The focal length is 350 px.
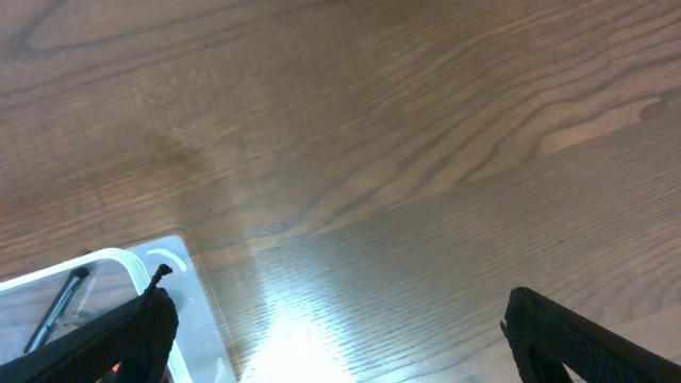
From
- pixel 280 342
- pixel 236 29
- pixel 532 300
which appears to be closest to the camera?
pixel 532 300

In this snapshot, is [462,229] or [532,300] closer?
[532,300]

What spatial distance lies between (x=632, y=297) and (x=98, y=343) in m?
0.426

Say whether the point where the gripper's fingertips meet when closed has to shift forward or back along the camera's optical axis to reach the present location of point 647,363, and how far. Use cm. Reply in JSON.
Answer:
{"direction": "back", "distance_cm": 3.5}

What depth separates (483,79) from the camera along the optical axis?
1.020 ft

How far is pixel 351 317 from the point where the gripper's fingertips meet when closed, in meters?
0.249

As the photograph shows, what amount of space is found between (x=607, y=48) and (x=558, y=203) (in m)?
0.147

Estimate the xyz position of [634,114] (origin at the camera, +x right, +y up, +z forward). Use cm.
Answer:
(27.4, 7.0, 31.5)

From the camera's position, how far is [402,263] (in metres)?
0.324

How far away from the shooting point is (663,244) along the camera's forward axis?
324 mm

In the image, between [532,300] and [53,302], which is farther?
[53,302]

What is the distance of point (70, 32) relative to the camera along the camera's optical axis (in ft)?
1.002

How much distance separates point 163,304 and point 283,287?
0.241 metres

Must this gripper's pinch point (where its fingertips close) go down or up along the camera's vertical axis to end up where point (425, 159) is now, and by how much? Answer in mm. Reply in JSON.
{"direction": "up", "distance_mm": 63}

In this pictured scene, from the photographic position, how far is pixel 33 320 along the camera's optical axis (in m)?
0.325

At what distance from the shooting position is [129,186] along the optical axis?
0.317m

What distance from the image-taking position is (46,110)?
31.1 centimetres

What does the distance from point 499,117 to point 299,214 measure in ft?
0.667

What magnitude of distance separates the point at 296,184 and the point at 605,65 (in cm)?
30.2

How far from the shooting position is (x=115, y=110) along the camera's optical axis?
311 millimetres

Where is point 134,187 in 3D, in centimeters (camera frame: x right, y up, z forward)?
(-18.7, 0.2, 31.7)

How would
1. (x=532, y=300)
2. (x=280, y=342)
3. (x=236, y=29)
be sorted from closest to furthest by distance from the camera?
1. (x=532, y=300)
2. (x=236, y=29)
3. (x=280, y=342)

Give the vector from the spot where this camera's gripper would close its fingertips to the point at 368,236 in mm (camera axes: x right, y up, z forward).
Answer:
(29, -9, 227)

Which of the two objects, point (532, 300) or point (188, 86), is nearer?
point (532, 300)

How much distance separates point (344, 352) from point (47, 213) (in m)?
0.308

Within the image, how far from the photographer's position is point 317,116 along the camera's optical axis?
0.313m

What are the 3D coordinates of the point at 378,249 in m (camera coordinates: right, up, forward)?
(0.038, -0.055, 0.322)
